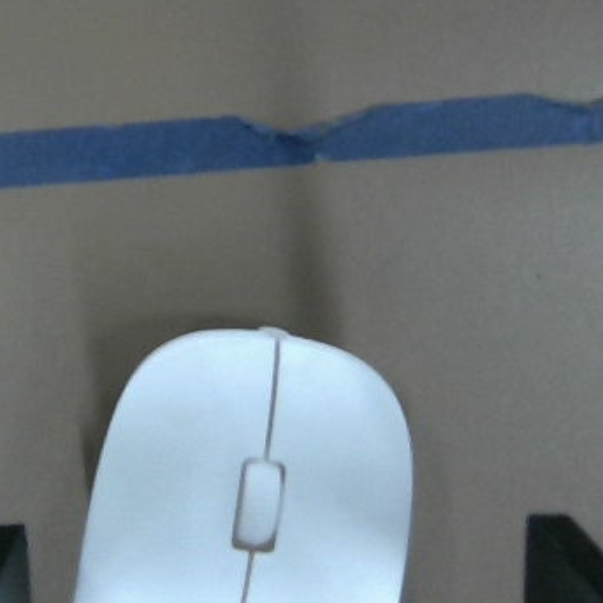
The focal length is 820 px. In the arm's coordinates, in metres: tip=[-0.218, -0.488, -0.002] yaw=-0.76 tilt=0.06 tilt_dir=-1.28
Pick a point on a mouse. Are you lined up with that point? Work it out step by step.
Mouse: at (243, 523)
Spot straight below the gripper: (271, 536)
Gap right in the picture: about -0.006 m
Gap up in the picture: about 0.014 m
Picture right, in the arm's axes = (cos(yaw), sin(yaw)) = (cos(-0.76), sin(-0.76)) = (0.725, -0.689)
Picture up, in the arm's axes = (-sin(yaw), cos(yaw)) = (0.689, 0.725)
Move = gap right * picture right + gap up * picture up = -0.006 * (0.725, -0.689) + 0.014 * (0.689, 0.725) = (0.005, 0.014) m
Target = tip + move = (-0.218, -0.488) + (0.005, 0.014) = (-0.213, -0.474) m
Length of the move = sqrt(0.005^2 + 0.014^2) = 0.015 m
Lined up (within 0.02 m)? 0.015 < 0.02, so yes
